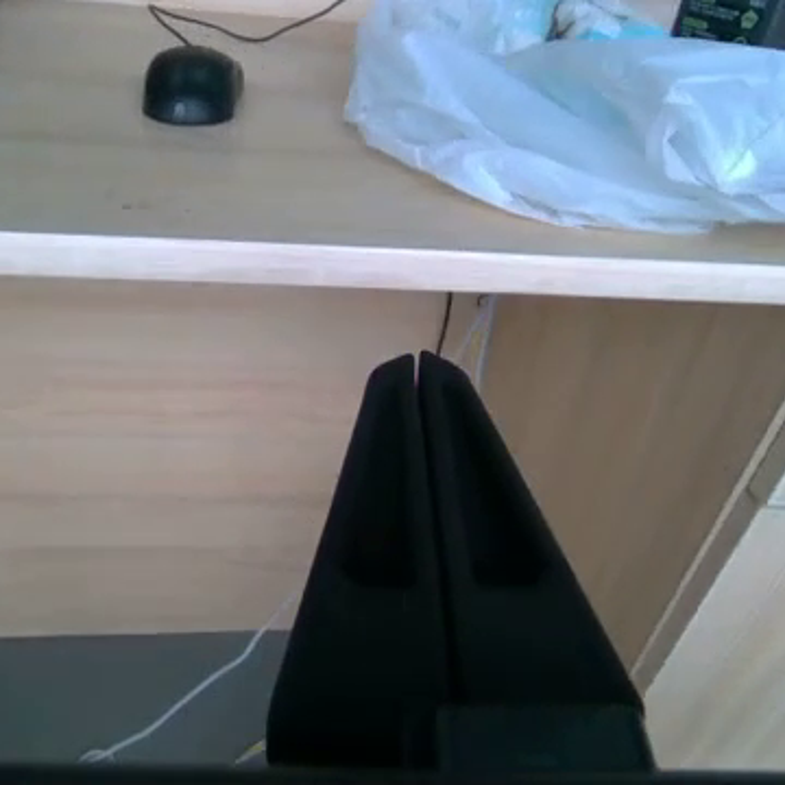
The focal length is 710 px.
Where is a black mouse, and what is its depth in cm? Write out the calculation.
Location: (195, 79)
Endpoints: (144, 82), (240, 90)
Size in the image = sqrt((240 - 144)^2 + (90 - 82)^2) = 96 px
True size ≈ 5.3 cm
Distance from the camera = focal length * true size / size in the image = 710 * 5.3 / 96 = 39.2 cm
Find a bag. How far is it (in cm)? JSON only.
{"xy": [663, 134], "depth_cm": 30.2}
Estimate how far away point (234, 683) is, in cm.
109.1
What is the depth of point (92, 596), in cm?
110.9
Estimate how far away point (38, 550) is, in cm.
103.2
